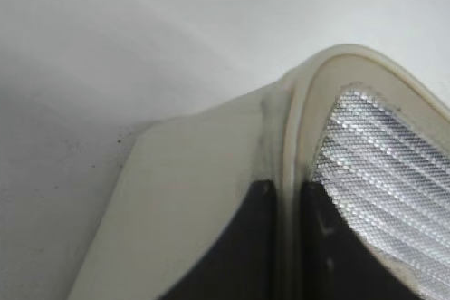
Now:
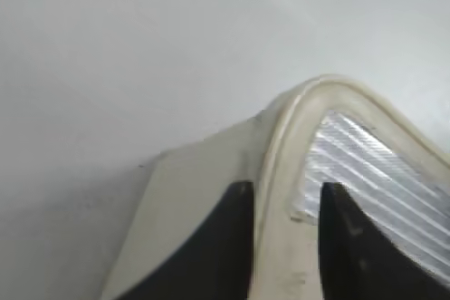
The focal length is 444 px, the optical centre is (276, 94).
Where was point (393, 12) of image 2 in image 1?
out of view
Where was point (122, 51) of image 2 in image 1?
[100, 4]
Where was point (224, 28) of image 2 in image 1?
out of view
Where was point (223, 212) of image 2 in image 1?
on the gripper
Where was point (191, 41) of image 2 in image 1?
out of view
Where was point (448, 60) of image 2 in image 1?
[448, 33]
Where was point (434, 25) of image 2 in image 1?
out of view
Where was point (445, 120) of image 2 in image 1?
[442, 96]
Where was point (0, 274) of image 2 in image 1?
out of view
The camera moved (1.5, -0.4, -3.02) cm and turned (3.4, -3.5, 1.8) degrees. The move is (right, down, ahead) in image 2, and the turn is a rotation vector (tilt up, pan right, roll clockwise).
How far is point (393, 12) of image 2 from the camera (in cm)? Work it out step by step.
Same point in image 1: out of view, so can't triangulate
Depth by eye ≈ 42.2 cm
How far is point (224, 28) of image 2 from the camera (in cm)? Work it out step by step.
Same point in image 1: out of view, so can't triangulate
Depth by eye ≈ 32.4 cm
